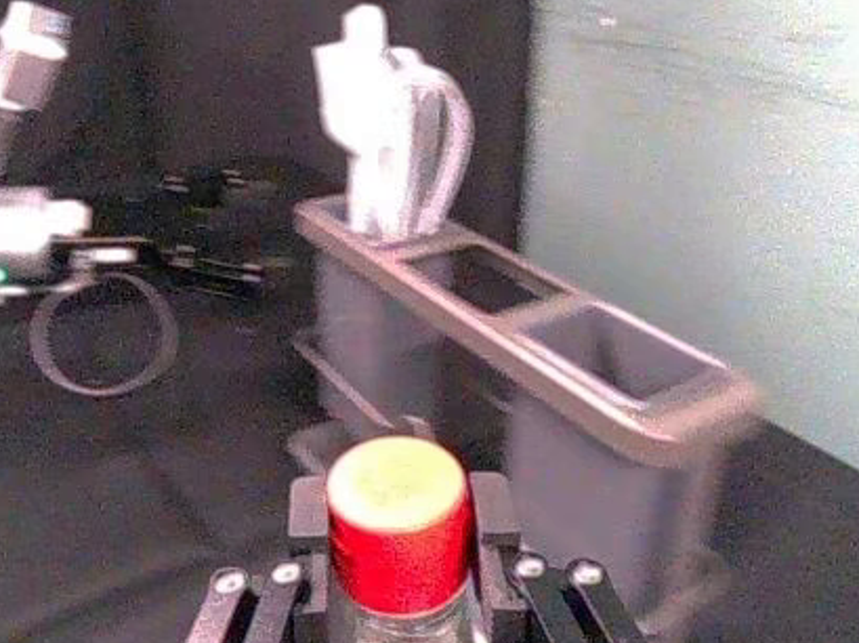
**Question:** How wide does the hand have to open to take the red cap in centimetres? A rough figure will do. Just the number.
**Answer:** 3

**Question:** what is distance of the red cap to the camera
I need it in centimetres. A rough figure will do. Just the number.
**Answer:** 16

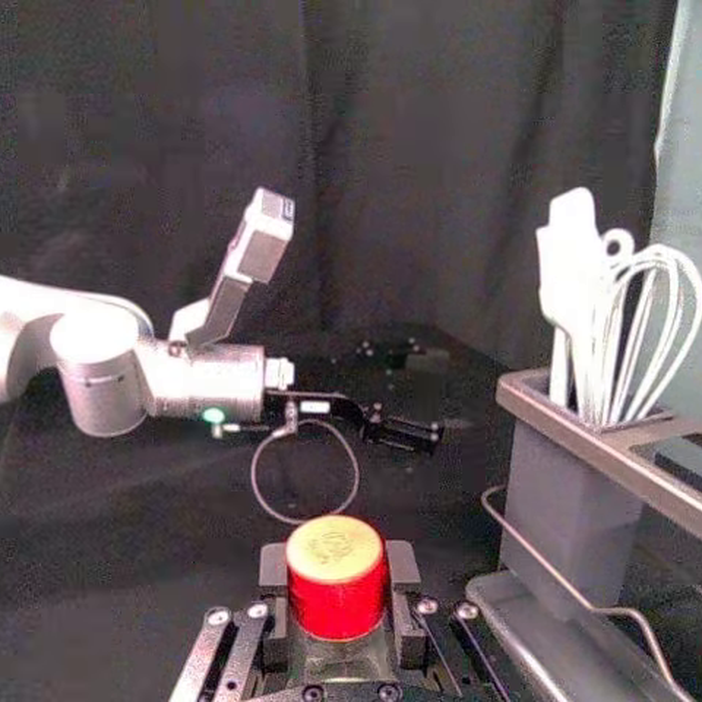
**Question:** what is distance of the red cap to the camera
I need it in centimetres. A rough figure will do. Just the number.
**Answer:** 14

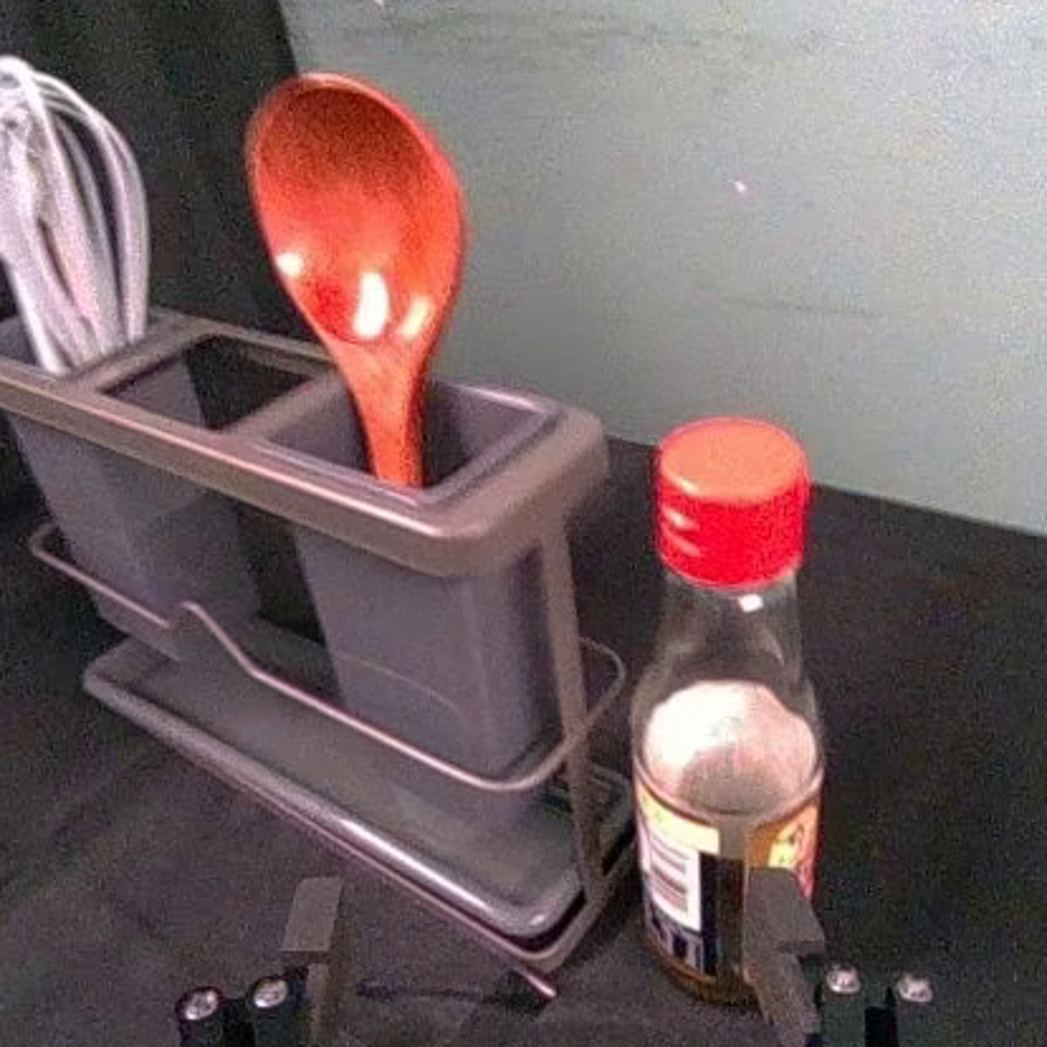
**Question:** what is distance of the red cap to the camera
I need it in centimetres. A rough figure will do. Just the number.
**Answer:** 19

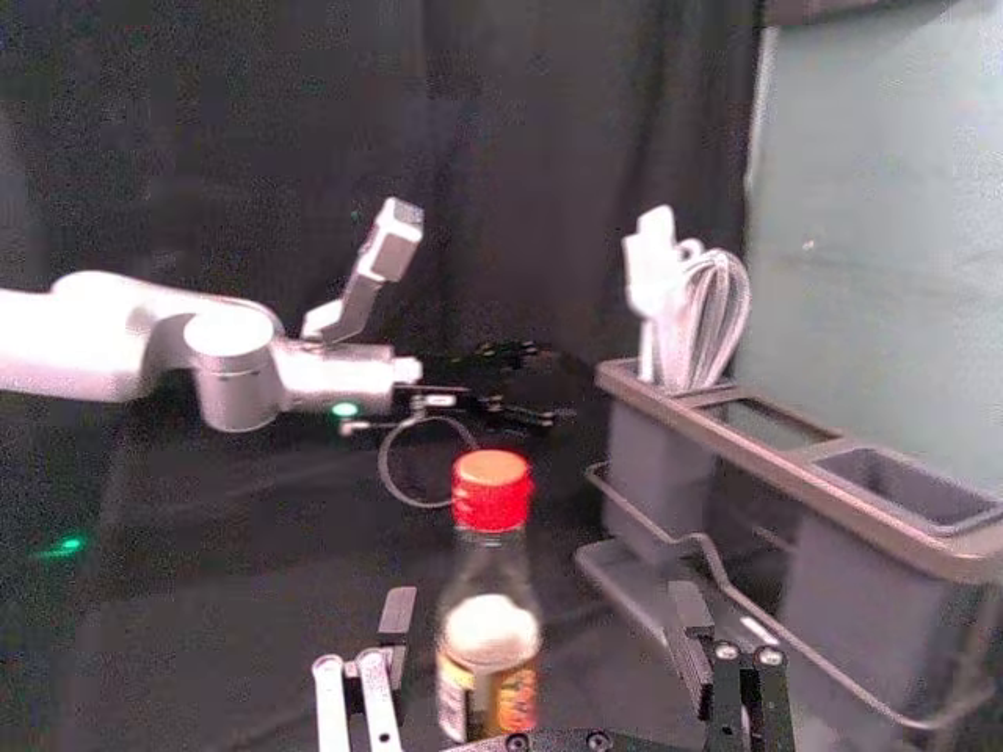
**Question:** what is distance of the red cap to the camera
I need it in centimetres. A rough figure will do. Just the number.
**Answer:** 24

